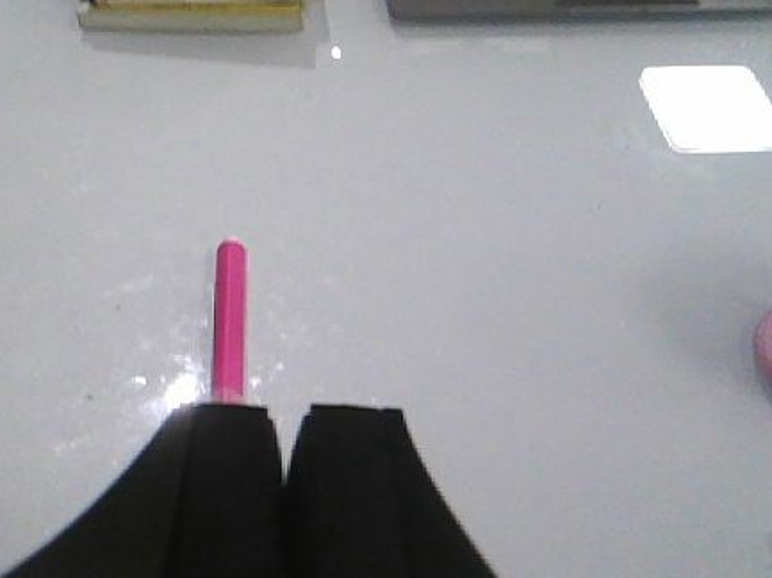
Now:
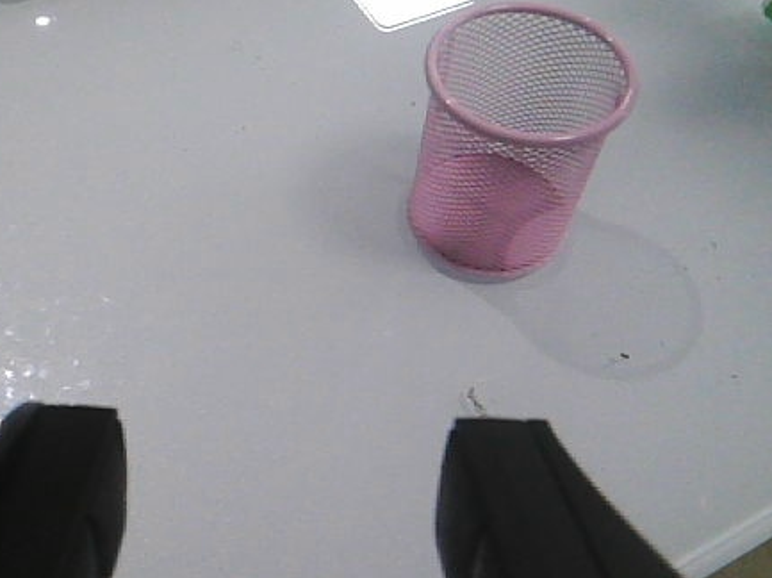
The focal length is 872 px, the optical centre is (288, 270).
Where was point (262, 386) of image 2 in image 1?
[566, 450]
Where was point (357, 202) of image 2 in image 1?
[699, 310]
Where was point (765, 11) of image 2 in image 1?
out of view
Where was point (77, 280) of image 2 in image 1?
[412, 295]
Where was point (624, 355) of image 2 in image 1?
out of view
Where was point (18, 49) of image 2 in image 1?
[404, 80]
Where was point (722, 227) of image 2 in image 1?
out of view
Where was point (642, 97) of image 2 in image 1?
out of view
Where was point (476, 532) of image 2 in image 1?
on the gripper
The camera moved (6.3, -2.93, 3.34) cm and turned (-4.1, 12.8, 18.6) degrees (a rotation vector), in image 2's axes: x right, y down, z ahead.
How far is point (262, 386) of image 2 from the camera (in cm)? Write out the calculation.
Match in image 1: (566, 450)
Lens distortion: small
Corrected for the turn = (566, 450) rotated by (4.1, -12.8, -18.6) degrees = (394, 318)
Shift in x = 394 - 262 = 132 px
Pixels from centre = 394 - 288 = 106 px
Depth = (focal length * move right - pixels from centre * move ahead) / shift = (872 * 6.3 - 106 * 3.34) / 132 = (5493.6 - 354.04) / 132 = 5139.56 / 132 = 38.9 cm
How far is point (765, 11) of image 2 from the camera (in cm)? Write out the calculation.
Match in image 1: out of view, so can't triangulate
Estimated depth ≈ 54.6 cm
